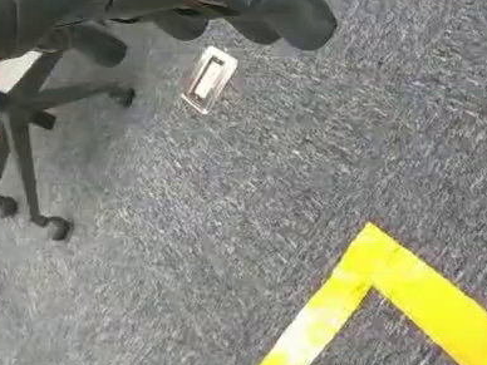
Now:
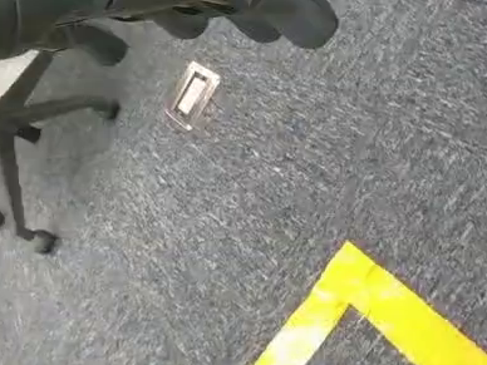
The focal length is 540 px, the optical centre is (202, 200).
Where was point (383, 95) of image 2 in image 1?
[406, 75]
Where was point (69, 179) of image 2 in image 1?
[83, 166]
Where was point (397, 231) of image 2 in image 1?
[420, 211]
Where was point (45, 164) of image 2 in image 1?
[60, 151]
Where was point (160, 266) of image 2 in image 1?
[176, 250]
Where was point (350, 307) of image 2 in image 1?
[372, 289]
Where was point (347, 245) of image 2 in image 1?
[368, 226]
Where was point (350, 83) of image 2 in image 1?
[372, 63]
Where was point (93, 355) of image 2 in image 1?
[108, 340]
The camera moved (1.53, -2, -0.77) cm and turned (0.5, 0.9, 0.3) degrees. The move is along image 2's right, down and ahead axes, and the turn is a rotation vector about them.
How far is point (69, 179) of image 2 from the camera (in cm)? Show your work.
Match in image 1: (83, 166)
Lens distortion: small
Without the rotation = (83, 166) rotated by (-0.5, -0.9, -0.3) degrees = (74, 171)
Parallax in y = 171 - 179 = -8 px, too small to triangulate
Depth ≈ 133.6 cm
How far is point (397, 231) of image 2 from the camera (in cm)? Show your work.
Match in image 1: (420, 211)
Lens distortion: small
Without the rotation = (420, 211) rotated by (-0.5, -0.9, -0.3) degrees = (410, 215)
Parallax in y = 215 - 231 = -16 px
Pixels from centre = 215 - 200 = 15 px
Depth = (focal length × move down - pixels from centre × move ahead) / parallax = (540 × (-2) - 15 × (-0.77)) / (-16) = (-1080 - (-11.55)) / (-16) = -1068.45 / (-16) = 66.8 cm
